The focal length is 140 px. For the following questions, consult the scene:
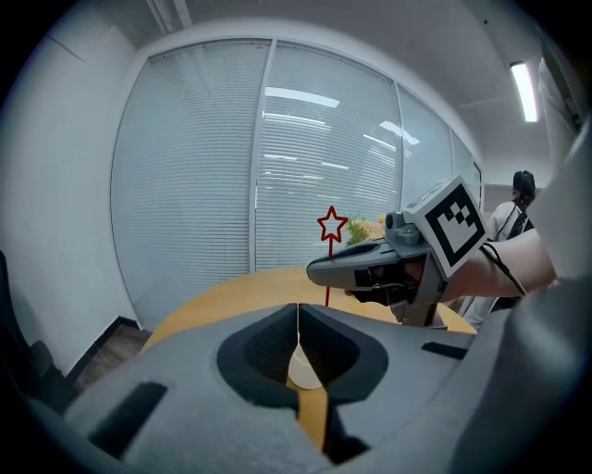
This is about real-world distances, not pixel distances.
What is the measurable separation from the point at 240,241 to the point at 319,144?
0.737 m

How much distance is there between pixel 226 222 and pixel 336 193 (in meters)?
0.671

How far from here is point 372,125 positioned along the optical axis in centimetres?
76.2

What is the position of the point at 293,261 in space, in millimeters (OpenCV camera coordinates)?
(-21, 161, 860)

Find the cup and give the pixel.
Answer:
(303,370)

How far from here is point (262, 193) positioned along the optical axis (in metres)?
0.740

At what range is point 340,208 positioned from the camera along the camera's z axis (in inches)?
33.27

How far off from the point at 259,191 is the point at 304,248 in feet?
1.412

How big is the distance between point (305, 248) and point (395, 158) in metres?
0.956

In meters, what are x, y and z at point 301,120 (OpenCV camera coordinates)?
(0.023, -0.678, 0.685)

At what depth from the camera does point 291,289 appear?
494mm

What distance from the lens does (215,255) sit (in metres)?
0.762

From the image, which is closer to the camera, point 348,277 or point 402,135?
point 348,277

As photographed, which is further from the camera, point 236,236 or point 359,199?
point 359,199

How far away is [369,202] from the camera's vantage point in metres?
0.875

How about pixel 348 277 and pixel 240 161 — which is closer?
pixel 348 277

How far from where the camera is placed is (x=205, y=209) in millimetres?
697

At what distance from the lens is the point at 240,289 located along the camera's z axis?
1.512ft
